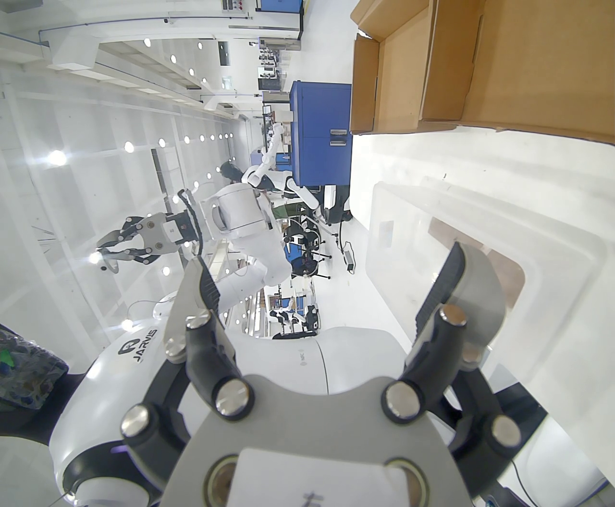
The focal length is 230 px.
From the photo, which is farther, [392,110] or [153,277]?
[153,277]

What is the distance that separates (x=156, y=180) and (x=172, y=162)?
87.9 cm

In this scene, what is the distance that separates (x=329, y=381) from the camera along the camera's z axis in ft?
1.401

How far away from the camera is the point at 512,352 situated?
0.909 ft

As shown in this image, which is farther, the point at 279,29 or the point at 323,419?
the point at 279,29

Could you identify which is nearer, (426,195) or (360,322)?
(426,195)

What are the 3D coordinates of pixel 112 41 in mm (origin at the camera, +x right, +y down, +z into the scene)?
(-3379, -3310, 3400)

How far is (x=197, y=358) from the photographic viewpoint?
2.90 inches

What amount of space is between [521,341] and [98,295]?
5.077 meters

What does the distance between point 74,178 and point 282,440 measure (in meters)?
4.993

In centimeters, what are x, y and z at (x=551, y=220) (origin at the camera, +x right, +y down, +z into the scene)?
(24.7, -2.0, 23.2)

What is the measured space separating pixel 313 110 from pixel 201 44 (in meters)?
7.345

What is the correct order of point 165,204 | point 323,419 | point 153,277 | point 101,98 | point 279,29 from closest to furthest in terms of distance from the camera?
point 323,419 < point 101,98 < point 279,29 < point 153,277 < point 165,204

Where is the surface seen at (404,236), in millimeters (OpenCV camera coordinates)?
(185, -9, 474)

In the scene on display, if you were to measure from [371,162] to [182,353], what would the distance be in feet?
2.114

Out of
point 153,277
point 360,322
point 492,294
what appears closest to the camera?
point 492,294

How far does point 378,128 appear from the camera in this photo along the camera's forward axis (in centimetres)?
57.5

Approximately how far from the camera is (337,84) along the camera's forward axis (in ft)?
4.580

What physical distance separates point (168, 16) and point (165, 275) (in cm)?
499.7

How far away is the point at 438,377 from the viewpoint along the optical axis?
0.224 feet

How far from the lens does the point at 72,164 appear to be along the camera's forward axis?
322.1cm

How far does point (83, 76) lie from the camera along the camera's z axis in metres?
3.366

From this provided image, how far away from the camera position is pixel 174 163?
5.823 metres
